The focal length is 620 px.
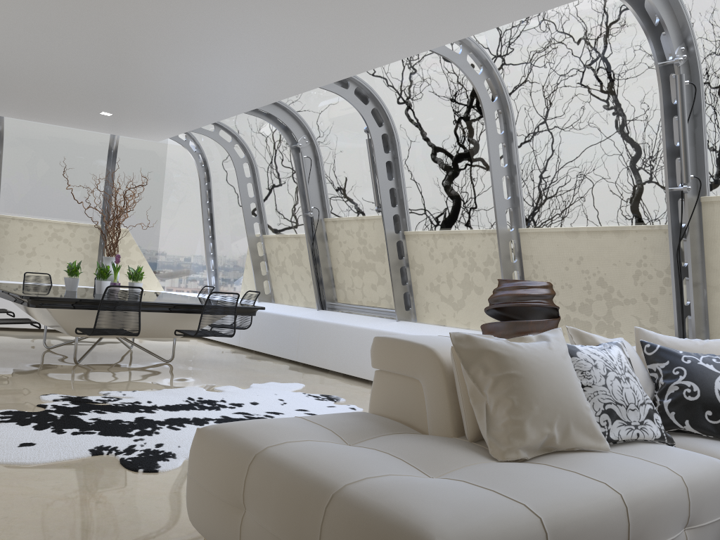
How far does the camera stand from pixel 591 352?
2865 mm

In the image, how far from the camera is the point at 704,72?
172 inches

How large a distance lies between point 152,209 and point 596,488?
9376mm

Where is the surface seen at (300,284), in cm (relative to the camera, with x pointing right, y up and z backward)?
(-84, -20, -885)

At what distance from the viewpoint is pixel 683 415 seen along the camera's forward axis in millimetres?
2979

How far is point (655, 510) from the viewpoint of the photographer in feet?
7.13

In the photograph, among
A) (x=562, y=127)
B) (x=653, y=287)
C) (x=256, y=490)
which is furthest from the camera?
(x=562, y=127)

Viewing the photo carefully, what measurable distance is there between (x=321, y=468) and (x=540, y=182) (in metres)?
4.21

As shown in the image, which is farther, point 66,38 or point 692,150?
point 66,38

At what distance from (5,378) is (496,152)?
4853mm

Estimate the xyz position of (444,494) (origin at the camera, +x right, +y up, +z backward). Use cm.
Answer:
(25, -66, -182)

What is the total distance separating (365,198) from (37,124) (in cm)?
523

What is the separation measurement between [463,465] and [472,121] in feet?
14.4

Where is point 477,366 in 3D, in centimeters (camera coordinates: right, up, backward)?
(48, -40, -255)

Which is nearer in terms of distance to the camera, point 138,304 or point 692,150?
point 692,150

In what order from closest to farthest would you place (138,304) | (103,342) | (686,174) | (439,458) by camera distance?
(439,458) → (686,174) → (138,304) → (103,342)

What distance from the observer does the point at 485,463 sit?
2.27 metres

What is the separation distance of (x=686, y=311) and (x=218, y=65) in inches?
169

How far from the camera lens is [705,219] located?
451 cm

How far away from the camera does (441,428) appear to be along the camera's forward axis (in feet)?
8.88

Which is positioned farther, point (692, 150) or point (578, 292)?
point (578, 292)

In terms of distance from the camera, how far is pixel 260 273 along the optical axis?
9389 millimetres

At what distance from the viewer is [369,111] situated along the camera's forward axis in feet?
21.8
